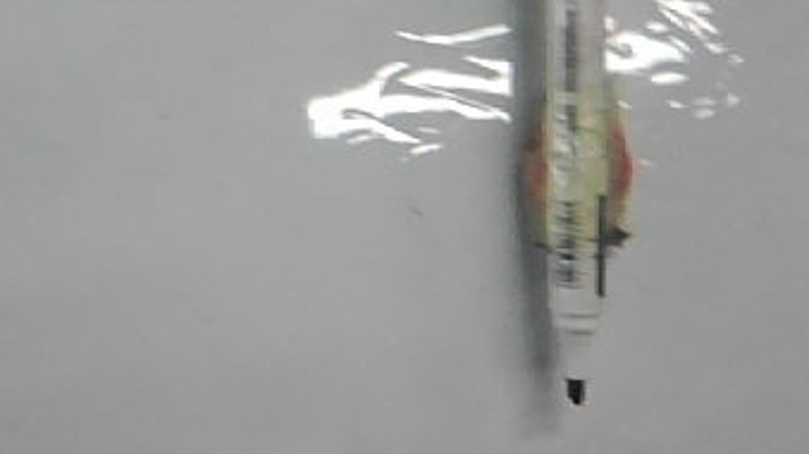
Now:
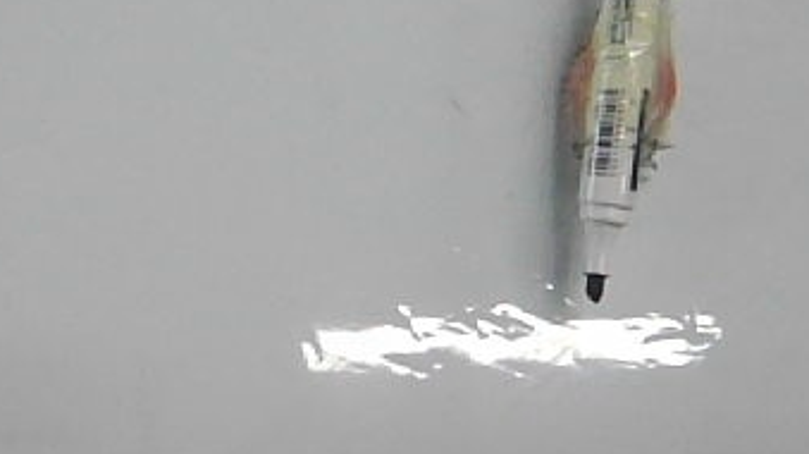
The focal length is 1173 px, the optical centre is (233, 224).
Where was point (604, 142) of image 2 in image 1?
[567, 254]
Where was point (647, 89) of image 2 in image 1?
[602, 193]
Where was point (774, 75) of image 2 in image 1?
[728, 130]
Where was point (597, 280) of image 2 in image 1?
[578, 385]
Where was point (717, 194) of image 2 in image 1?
[683, 260]
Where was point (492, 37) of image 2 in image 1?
[443, 140]
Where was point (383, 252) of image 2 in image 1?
[367, 371]
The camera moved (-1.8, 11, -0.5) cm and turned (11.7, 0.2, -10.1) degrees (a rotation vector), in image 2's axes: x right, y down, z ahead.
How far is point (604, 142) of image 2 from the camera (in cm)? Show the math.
Match in image 1: (567, 254)
Lens distortion: small
Corrected for the turn = (567, 254) rotated by (-11.7, -0.2, 10.1) degrees = (541, 557)
Shift in y = 557 − 142 = 415 px
Pixels from centre = 557 − 224 = 333 px
Depth = (focal length × move down − pixels from centre × move ahead) ÷ shift = (1173 × 11 − 333 × (-0.5)) ÷ 415 = (12903 − (-166.5)) ÷ 415 = 13069.5 ÷ 415 = 31.5 cm
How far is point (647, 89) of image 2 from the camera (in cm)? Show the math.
Match in image 1: (602, 193)
Lens distortion: small
Corrected for the turn = (602, 193) rotated by (-11.7, -0.2, 10.1) degrees = (584, 500)
Shift in y = 500 − 89 = 411 px
Pixels from centre = 500 − 224 = 276 px
Depth = (focal length × move down − pixels from centre × move ahead) ÷ shift = (1173 × 11 − 276 × (-0.5)) ÷ 411 = (12903 − (-138)) ÷ 411 = 13041 ÷ 411 = 31.7 cm
